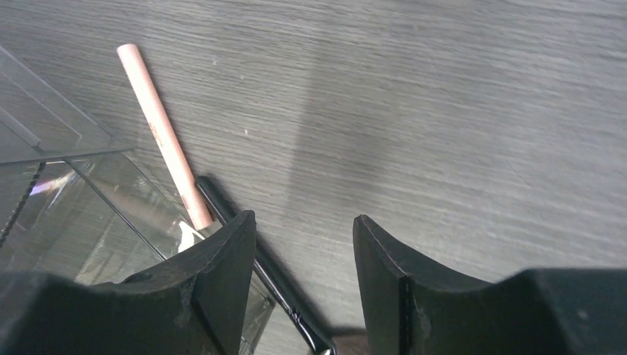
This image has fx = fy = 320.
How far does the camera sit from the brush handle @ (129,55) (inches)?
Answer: 8.1
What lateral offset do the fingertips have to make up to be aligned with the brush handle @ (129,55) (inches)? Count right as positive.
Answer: -4.5
